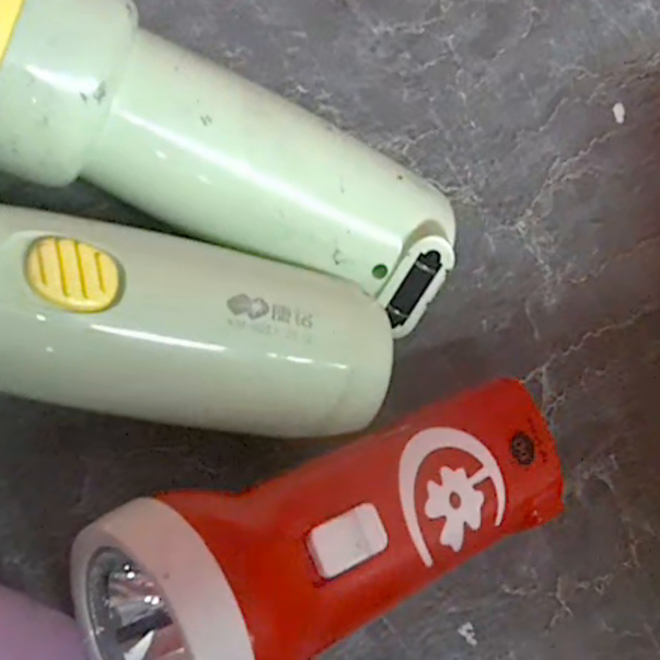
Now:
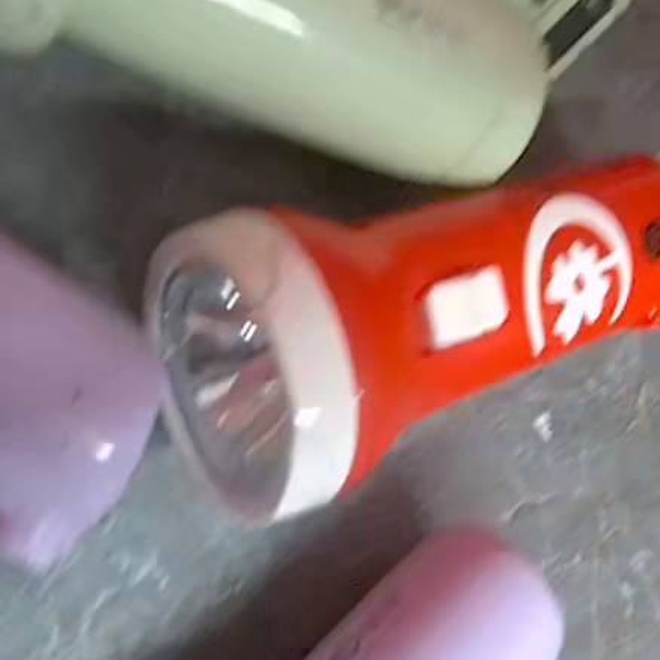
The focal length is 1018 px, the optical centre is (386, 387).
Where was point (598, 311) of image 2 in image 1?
[479, 519]
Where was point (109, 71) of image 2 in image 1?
[18, 407]
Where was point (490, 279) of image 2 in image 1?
[368, 512]
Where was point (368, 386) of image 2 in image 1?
[262, 626]
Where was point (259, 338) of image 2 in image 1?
[164, 603]
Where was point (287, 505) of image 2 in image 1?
out of view
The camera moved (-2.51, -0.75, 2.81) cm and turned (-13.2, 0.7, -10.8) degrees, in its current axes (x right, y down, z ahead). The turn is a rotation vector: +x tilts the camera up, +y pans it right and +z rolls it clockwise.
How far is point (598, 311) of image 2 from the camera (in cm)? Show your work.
Same point in image 1: (479, 519)
Lens distortion: small, but non-square pixels can throw off triangulation
Depth by eye ≈ 20.6 cm
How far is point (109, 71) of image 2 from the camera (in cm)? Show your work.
Same point in image 1: (18, 407)
Lens distortion: small, but non-square pixels can throw off triangulation
Depth by eye ≈ 18.2 cm
